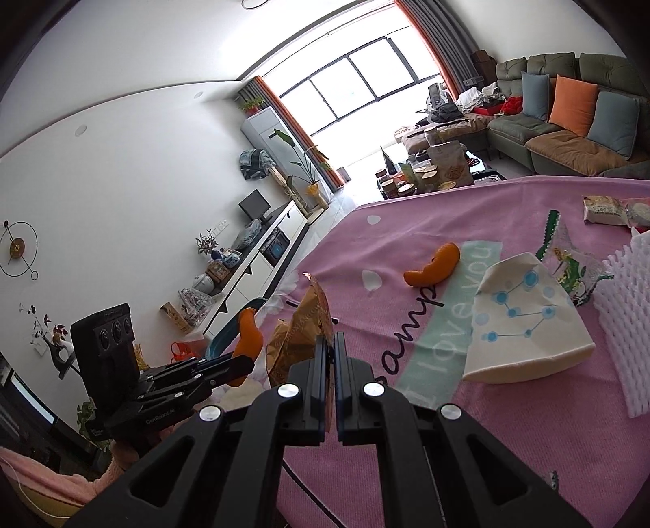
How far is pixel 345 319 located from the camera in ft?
0.808

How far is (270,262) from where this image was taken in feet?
7.172

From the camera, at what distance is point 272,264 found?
2.199m

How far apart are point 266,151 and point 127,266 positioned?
224.0 cm

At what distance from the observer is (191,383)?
171 mm

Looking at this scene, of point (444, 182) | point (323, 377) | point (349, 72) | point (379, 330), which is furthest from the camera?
point (349, 72)

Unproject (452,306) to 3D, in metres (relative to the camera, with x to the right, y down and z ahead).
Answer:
(0.100, 0.021, 0.183)

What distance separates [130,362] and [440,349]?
0.288 meters

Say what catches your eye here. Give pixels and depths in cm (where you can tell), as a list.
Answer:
- green-and-clear wrapper (569, 264)
- white foam fruit net (626, 329)
- crumpled gold foil snack wrapper (303, 333): 13.8 cm
- crushed white paper cup (524, 321): 10.4 cm
- dark teal bin (232, 337)
- packaged snack (605, 209)

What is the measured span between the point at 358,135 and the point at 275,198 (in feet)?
7.337

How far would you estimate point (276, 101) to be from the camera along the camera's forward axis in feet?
9.014

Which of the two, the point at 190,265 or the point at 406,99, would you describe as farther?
the point at 406,99

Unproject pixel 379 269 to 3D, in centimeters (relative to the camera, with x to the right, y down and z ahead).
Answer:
(5.8, -1.3, 27.3)

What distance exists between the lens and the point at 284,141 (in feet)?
9.329

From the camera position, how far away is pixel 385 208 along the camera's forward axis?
1.276 ft

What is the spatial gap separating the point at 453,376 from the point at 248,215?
2647 mm

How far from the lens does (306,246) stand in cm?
251.3

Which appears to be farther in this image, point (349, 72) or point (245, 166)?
point (349, 72)
